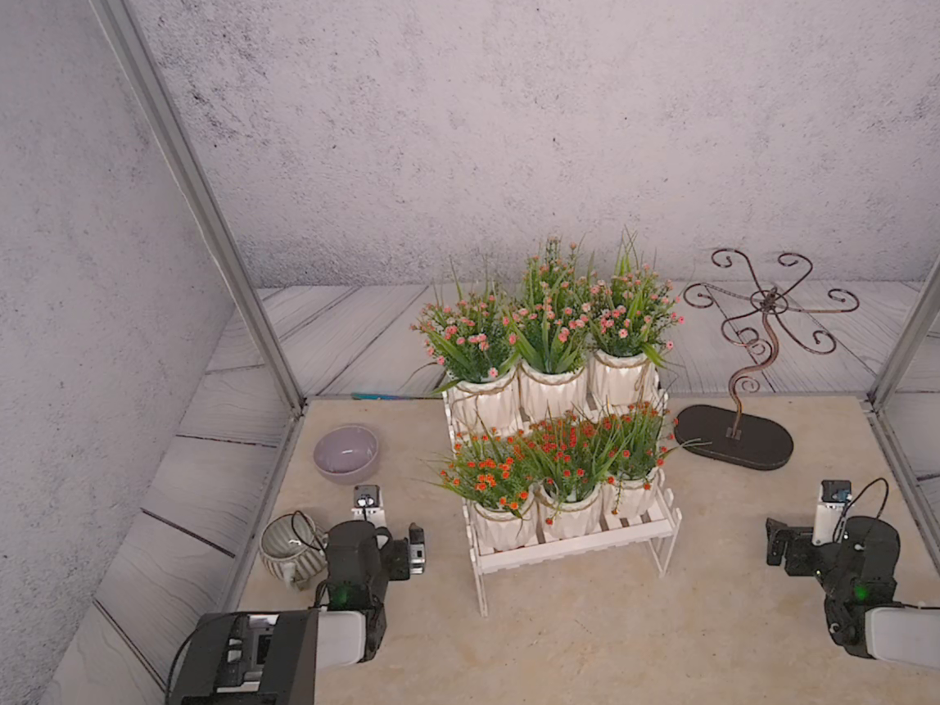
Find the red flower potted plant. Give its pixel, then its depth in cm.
(631, 482), 83.2 cm
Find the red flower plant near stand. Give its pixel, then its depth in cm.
(566, 458), 76.6 cm
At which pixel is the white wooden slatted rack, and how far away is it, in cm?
(654, 531), 88.0 cm
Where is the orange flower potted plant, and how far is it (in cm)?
(494, 472), 75.8 cm
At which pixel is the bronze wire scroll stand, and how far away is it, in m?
(718, 435), 1.141 m
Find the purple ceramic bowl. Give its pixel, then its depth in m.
(345, 455), 1.116 m
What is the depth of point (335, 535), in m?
0.75
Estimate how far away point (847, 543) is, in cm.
74.9
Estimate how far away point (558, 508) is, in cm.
82.0
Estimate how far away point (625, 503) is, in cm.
86.6
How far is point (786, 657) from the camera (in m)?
0.89
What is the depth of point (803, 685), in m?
0.87
